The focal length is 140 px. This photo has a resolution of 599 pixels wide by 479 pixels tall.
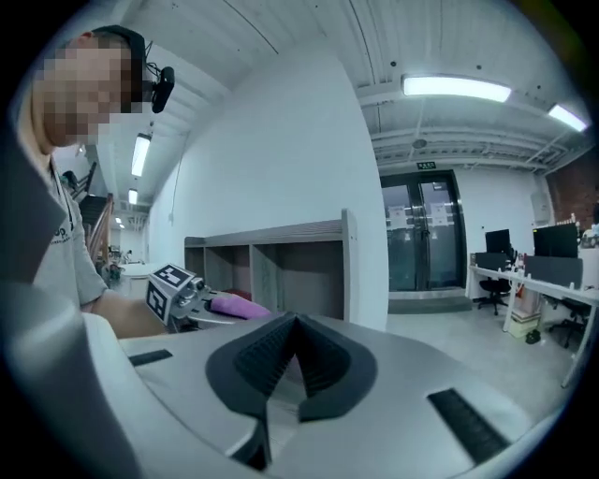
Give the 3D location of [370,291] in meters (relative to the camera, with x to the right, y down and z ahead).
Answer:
(0.188, 0.141, 0.342)

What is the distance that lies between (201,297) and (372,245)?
1.324 ft

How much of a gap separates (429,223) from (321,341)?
3.201 m

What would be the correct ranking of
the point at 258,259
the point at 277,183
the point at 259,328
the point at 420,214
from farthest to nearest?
the point at 420,214, the point at 277,183, the point at 258,259, the point at 259,328

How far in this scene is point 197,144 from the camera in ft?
3.490

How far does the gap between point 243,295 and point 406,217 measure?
3.012m

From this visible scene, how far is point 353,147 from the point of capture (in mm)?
379

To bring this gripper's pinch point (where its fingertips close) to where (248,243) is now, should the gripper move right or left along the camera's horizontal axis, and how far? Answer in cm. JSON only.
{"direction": "left", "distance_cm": 13.6}

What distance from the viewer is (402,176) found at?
2354 millimetres

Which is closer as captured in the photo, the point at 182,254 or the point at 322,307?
the point at 322,307

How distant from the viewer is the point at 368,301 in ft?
1.120

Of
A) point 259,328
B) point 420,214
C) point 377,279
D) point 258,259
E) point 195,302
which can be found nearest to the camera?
point 259,328

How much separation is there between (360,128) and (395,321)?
2.752 metres

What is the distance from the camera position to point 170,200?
4.518 feet

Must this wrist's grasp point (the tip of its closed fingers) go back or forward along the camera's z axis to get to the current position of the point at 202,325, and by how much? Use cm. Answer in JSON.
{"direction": "forward", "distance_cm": 6.6}

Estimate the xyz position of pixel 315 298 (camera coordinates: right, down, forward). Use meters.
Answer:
(0.049, 0.186, 0.414)

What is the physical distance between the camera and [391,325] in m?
1.851

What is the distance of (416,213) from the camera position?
224.3 cm

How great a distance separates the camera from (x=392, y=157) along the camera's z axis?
209.5 centimetres

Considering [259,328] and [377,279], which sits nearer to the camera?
[259,328]

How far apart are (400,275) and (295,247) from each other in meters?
2.850

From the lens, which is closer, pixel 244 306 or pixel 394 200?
pixel 244 306

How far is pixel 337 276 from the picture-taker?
38.8cm

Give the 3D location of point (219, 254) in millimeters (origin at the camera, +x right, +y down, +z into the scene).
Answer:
(-353, 67, 568)

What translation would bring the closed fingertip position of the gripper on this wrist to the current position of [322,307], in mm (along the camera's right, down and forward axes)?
(75, 155, 294)

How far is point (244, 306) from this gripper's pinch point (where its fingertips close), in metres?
0.135

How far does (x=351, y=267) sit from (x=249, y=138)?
0.784 meters
